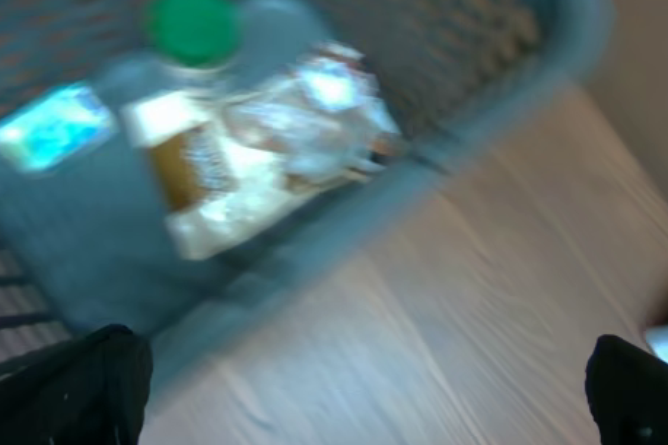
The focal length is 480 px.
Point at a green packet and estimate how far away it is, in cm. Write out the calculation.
Position in the image: (66, 121)
Opposite edges: (1, 154), (102, 103)
Size in the image = √((102 - 1)² + (154 - 103)²) = 113 px
True size ≈ 9.2 cm
Depth = focal length × true size / size in the image = 480 × 9.2 / 113 = 39.1 cm
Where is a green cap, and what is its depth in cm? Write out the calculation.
Position in the image: (193, 15)
Opposite edges: (148, 26), (237, 26)
Size in the image = 237 - 148 = 89 px
True size ≈ 7.0 cm
Depth = focal length × true size / size in the image = 480 × 7.0 / 89 = 37.8 cm
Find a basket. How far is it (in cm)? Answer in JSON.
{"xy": [468, 3], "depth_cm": 35.1}
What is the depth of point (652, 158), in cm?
61.1
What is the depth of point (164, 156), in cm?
42.2
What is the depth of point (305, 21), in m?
0.505
